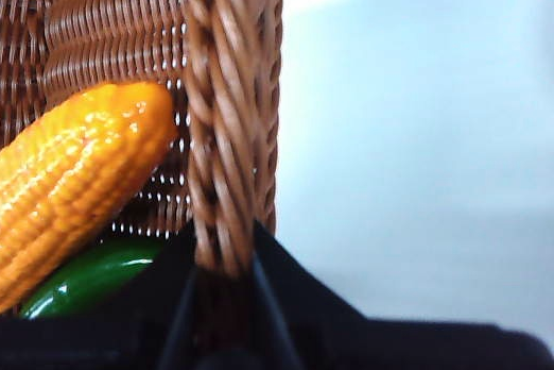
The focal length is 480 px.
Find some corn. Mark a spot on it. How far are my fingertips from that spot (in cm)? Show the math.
Where the fingertips would meet: at (222, 226), depth ≈ 13.4 cm
Corn: at (50, 192), depth ≈ 15.3 cm
Forward = object depth - fingertip depth = 15.3 - 13.4 = 1.9 cm
Right of the fingertips ≈ -5.5 cm
Down from the fingertips ≈ -0.7 cm
Straight-line distance = sqrt(forward^2 + right^2 + down^2) = sqrt(1.9^2 + (-5.5)^2 + (-0.7)^2) = 5.9 cm
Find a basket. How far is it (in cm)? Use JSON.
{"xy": [3, 19], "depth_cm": 23.9}
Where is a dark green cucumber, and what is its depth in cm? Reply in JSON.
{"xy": [88, 276], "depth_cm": 16.0}
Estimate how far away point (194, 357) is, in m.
0.103
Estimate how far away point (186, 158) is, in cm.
17.9
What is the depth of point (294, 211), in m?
0.365
